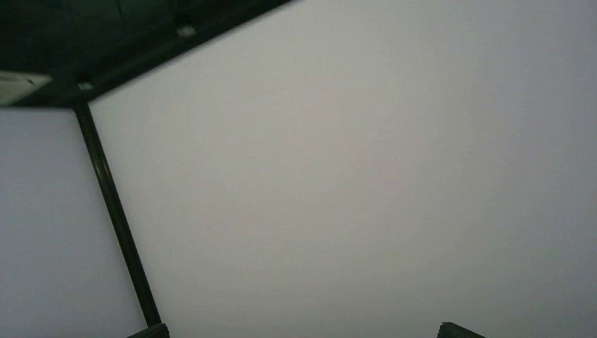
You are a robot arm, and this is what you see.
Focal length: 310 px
The camera depth at pixel (x=153, y=46) is 291.6 cm.
From the viewpoint of this photo, pixel (x=463, y=110) is 55.5 cm away.
Pixel (x=170, y=299) is at a depth of 89.5 cm.
